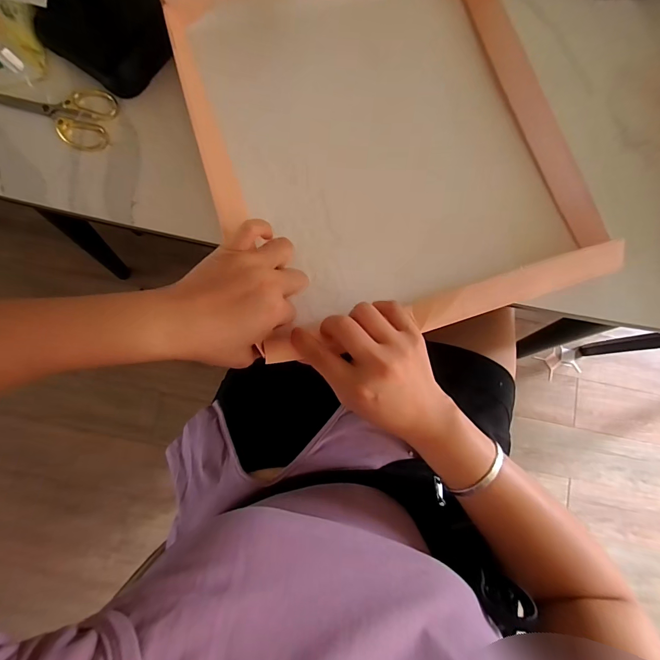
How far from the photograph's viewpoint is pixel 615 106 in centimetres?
38.3

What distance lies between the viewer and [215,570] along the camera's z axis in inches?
9.19

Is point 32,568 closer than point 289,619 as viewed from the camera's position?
No

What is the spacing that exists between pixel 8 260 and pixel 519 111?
4.577 ft

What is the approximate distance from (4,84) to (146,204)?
177 mm

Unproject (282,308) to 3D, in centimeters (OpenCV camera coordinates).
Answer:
(-4.0, -2.0, 29.6)

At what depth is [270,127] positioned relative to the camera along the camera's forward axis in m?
0.35

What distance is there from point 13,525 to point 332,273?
3.862 ft

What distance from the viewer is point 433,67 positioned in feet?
1.16

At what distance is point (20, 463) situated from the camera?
0.97 m

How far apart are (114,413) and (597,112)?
131.5 cm

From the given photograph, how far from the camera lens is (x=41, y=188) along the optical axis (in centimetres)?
33.0

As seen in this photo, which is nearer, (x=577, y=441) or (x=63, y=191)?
(x=63, y=191)

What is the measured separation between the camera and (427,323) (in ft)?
1.04

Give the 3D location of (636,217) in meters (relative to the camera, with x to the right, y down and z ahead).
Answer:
(0.316, -0.119, 0.380)

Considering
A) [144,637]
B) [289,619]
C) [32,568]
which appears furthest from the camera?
[32,568]

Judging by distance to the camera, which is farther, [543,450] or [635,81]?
[543,450]

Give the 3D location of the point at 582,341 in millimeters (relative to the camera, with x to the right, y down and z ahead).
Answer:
(716, 28, 1061)

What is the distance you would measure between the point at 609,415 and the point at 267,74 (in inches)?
47.41

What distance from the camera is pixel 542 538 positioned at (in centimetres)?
31.4

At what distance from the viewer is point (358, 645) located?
212 mm

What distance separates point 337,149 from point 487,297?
0.678 feet

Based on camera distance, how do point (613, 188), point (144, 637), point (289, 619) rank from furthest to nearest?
point (613, 188), point (289, 619), point (144, 637)
